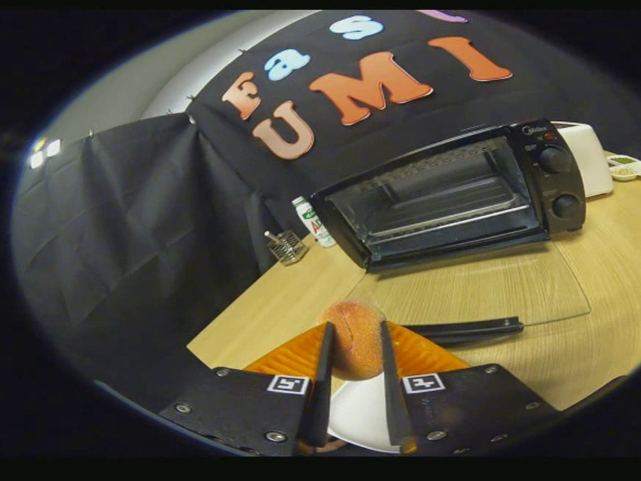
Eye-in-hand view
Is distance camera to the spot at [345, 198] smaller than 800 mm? Yes
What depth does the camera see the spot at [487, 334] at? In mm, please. About 146 mm.
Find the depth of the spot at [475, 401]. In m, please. Looks like 0.045 m.
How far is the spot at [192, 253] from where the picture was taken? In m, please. The depth is 1.145 m.
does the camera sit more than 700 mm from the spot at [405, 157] No
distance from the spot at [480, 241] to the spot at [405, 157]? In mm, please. The distance is about 175 mm.
